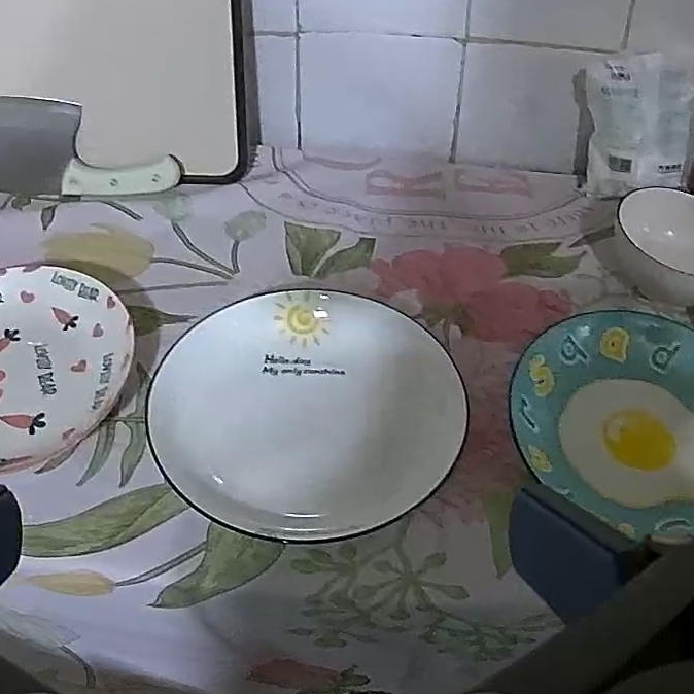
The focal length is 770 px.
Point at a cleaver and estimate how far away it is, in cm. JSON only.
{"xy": [10, 143], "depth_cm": 70.6}
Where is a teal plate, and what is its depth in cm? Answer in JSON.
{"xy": [634, 413], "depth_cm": 49.1}
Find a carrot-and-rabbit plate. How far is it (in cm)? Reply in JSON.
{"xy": [10, 361], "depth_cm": 55.8}
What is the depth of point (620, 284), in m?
0.594
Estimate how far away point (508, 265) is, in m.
0.619
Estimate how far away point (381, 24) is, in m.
0.650
